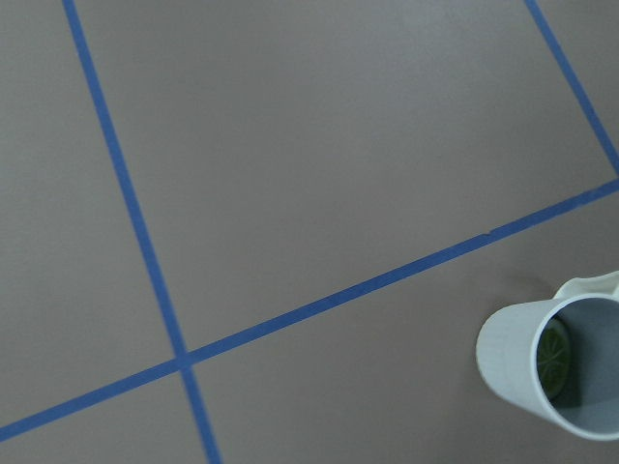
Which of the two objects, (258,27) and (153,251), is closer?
(153,251)

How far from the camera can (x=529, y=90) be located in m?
0.368

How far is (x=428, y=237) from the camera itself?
0.345 meters

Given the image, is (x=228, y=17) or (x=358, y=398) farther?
(x=228, y=17)

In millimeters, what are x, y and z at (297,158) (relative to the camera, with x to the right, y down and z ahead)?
(-10, -59, 349)

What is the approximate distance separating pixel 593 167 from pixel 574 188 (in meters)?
0.025

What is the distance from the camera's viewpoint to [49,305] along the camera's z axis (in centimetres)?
32.1

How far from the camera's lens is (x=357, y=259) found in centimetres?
33.9

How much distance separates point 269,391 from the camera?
0.321 metres

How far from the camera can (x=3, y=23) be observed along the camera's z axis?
1.159ft

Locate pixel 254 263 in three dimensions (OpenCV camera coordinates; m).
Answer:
(-0.041, 0.021, 0.335)

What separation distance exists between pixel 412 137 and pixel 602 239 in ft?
0.553

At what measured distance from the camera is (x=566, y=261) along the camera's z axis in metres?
0.348

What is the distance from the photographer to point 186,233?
1.100ft

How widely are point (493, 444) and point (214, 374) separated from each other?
207 mm

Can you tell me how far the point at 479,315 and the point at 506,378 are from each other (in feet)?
0.178

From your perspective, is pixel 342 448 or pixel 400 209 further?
pixel 400 209

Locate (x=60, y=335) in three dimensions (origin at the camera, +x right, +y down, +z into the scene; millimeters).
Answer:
(-177, 72, 319)

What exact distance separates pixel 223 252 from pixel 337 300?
9.1 centimetres

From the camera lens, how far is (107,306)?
1.062ft
